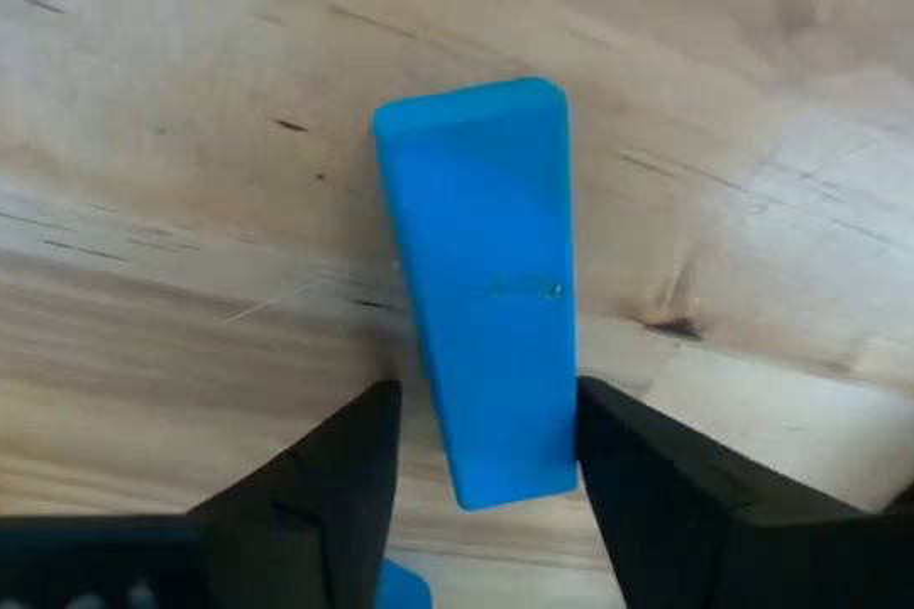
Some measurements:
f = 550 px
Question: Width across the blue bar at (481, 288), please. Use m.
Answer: Just about 0.024 metres.

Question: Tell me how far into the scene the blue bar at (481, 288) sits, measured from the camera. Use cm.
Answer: I'd say 7.8 centimetres.

